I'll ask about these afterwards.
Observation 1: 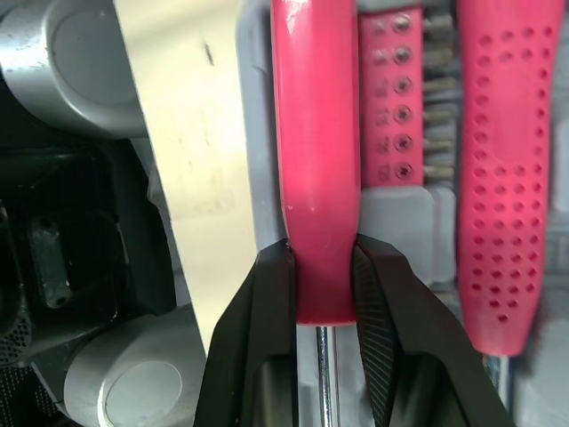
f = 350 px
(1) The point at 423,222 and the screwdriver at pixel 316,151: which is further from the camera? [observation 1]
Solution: point at 423,222
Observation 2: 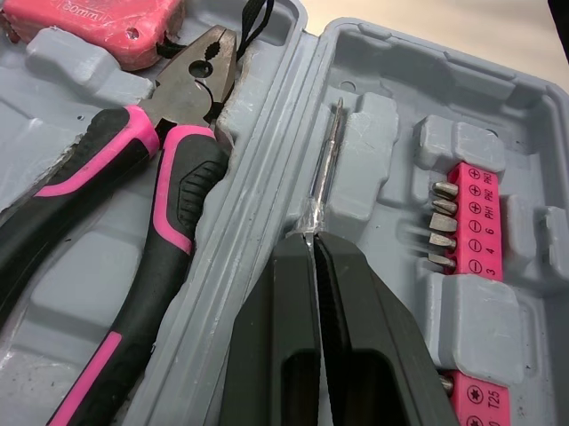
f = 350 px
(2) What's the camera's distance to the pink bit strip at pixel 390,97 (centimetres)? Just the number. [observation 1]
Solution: 9.7
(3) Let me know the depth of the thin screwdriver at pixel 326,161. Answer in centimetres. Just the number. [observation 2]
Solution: 13.0
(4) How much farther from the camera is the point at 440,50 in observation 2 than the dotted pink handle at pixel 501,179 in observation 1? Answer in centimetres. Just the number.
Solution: 6.3
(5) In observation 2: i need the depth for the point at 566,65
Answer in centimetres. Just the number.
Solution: 20.1
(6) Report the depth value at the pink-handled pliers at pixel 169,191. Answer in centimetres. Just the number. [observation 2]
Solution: 10.8
